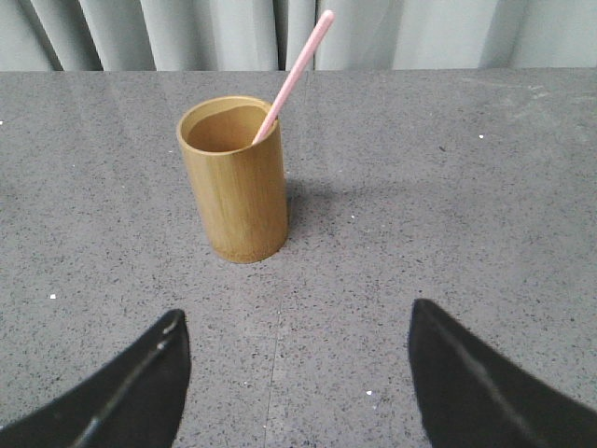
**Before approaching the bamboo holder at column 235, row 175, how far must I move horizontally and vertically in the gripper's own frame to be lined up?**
Move 2.0 inches left and 0.9 inches down.

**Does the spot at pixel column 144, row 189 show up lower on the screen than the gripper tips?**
No.

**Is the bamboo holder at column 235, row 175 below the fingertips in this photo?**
No.

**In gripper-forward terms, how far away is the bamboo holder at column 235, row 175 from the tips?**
9.3 inches ahead.

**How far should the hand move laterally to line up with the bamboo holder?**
I'd say 2.0 inches left.

